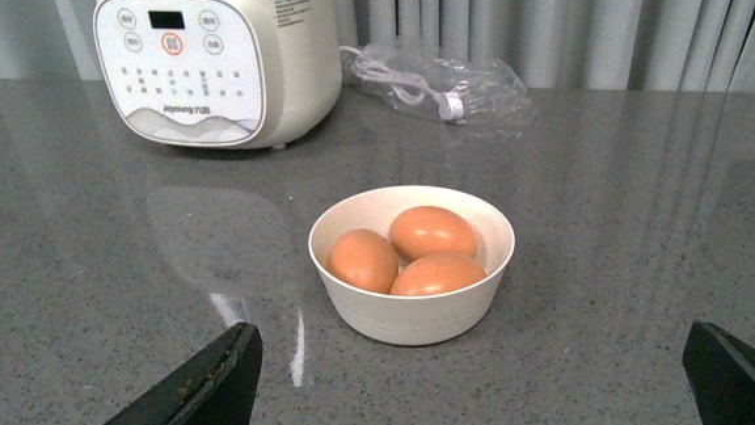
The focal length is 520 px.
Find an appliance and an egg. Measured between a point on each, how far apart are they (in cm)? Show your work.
Appliance: at (216, 36), depth ≈ 43.4 cm
Egg: at (362, 260), depth ≈ 29.1 cm
Offset across the image ≈ 22.4 cm
Depth offset = 43.4 - 29.1 = 14.3 cm
Distance = √(offset across the image² + depth offset²) = √(22.4² + 14.3²) = 26.6 cm
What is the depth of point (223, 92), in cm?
45.8
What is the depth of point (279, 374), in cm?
27.3
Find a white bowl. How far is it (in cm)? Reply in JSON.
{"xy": [395, 319], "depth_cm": 26.9}
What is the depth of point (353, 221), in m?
0.336
